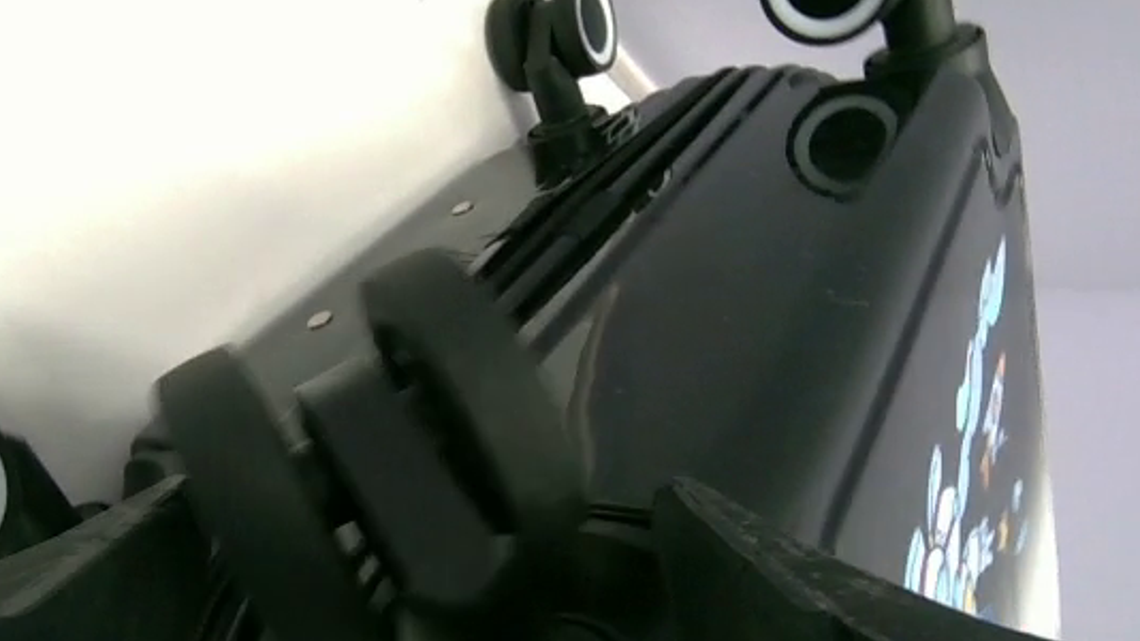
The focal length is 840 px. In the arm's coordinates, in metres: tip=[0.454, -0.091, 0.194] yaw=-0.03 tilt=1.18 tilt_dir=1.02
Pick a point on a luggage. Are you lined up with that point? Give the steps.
Luggage: at (782, 366)
Going straight down, the gripper lands at: (44, 466)
Gap right in the picture ≈ 0.093 m
Gap up in the picture ≈ 0.026 m
Picture right, in the arm's axes = (cos(yaw), sin(yaw)) = (cos(-0.03), sin(-0.03)) = (1.000, -0.030)
Picture up, in the arm's axes = (-sin(yaw), cos(yaw)) = (0.030, 1.000)
Move = gap right × picture right + gap up × picture up = 0.093 × (1.000, -0.030) + 0.026 × (0.030, 1.000) = (0.094, 0.023) m
Goal = tip + move = (0.454, -0.091) + (0.094, 0.023) = (0.548, -0.068) m
Distance to move = √(0.094² + 0.023²) = 0.097 m
Lined up (within 0.02 m)? 0.097 ≥ 0.02, so no
